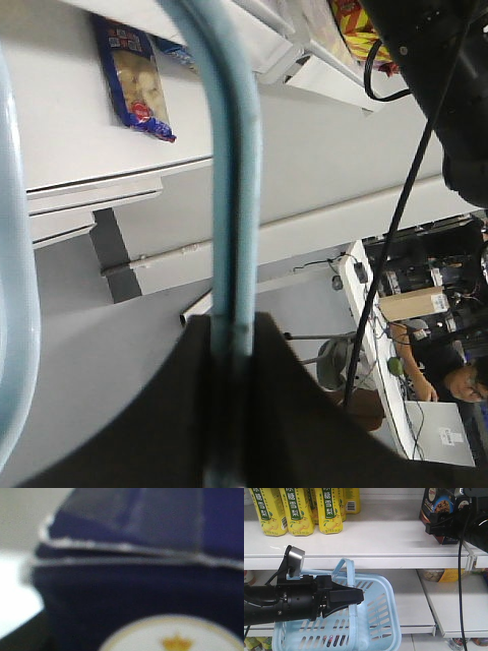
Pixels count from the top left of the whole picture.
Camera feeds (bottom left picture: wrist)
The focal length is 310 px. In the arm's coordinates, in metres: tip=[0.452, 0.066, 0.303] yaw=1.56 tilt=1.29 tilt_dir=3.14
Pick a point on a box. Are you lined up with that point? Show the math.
Box: at (193, 527)
Spot straight below the gripper: (162, 601)
Gap right in the picture ≈ 0.003 m
Gap up in the picture ≈ -0.035 m (as if seen from straight overhead; perspective puts the point's pixel above the landing spot)
Picture right, in the arm's axes = (cos(yaw), sin(yaw)) = (cos(1.56), sin(1.56)) = (0.011, 1.000)
Picture up, in the arm's axes = (-sin(yaw), cos(yaw)) = (-1.000, 0.011)
Move = gap right × picture right + gap up × picture up = 0.003 × (0.011, 1.000) + (-0.035) × (-1.000, 0.011) = (0.035, 0.003) m
New position = tip + move = (0.452, 0.066) + (0.035, 0.003) = (0.487, 0.069) m
Distance to move = √(0.035² + 0.003²) = 0.035 m
Lined up (within 0.02 m)? 0.035 ≥ 0.02, so no
